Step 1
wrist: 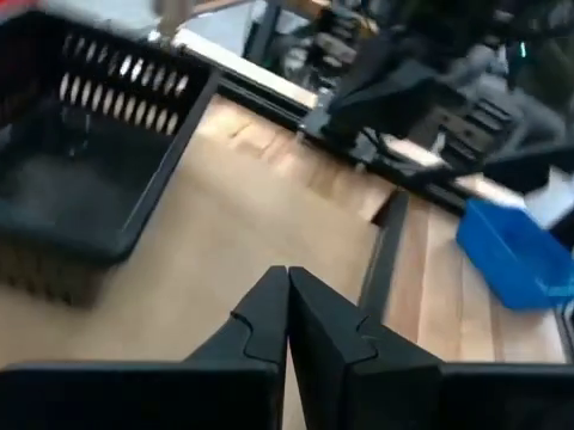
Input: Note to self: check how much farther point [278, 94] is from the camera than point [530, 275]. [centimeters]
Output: ~20.8 cm.
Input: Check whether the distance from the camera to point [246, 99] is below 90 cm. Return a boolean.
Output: True
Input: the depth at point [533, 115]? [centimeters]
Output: ~29.8 cm.
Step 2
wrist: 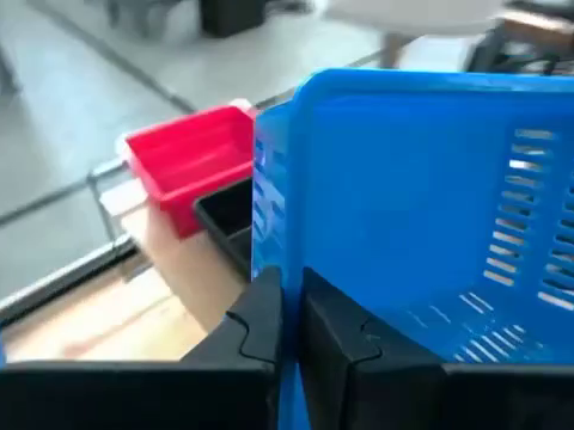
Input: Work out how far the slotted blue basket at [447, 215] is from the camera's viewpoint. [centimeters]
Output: ~19.6 cm.
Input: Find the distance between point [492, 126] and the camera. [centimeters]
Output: ~18.9 cm.
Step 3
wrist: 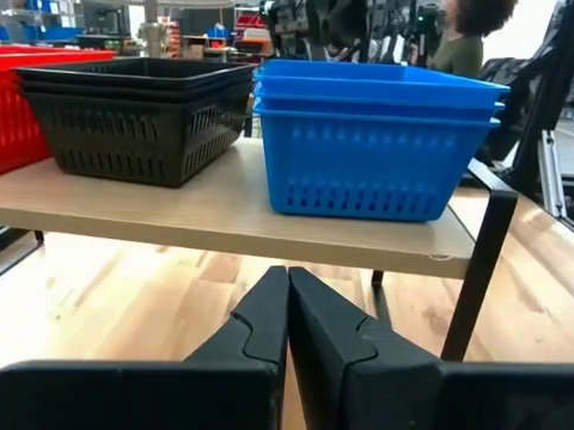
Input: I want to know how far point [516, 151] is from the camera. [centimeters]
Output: ~75.8 cm.
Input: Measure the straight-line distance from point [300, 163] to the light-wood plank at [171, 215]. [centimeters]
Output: ~7.5 cm.
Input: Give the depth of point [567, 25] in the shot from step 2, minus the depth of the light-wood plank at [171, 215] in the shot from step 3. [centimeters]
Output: 126.4 cm.
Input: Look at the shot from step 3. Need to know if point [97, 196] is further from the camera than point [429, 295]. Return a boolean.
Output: False
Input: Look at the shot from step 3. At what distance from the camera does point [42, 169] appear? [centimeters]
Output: ~25.6 cm.
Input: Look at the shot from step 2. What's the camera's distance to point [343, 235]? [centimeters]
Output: ~17.6 cm.
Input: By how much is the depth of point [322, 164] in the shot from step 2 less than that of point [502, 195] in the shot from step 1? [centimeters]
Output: 57.4 cm.
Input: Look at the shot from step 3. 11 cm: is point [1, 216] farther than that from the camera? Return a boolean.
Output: True
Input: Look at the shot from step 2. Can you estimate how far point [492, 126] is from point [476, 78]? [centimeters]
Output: ~10.5 cm.
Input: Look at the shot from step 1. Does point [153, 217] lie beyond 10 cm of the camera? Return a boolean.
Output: True
